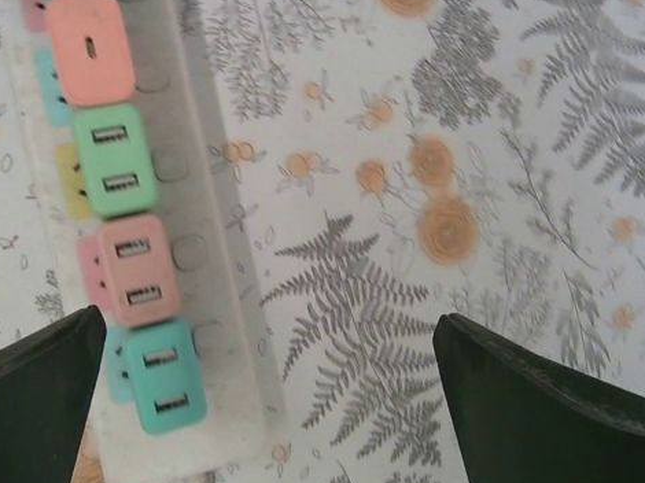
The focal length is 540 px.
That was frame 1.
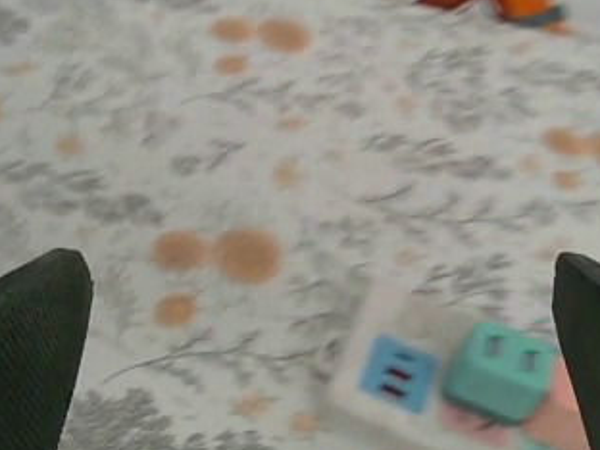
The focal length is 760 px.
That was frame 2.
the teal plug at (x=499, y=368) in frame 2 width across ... 0.04m
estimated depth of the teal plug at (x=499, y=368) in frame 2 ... 0.34m
